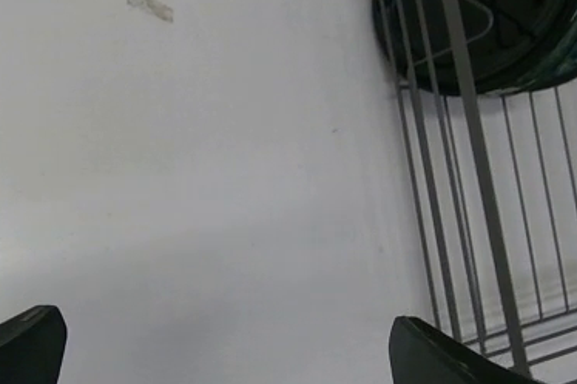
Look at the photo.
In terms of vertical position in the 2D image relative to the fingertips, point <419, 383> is further down.
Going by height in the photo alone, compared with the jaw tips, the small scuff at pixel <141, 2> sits higher.
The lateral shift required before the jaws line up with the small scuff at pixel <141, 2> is 0.064 m left.
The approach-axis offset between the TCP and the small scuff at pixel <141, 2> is 0.284 m.
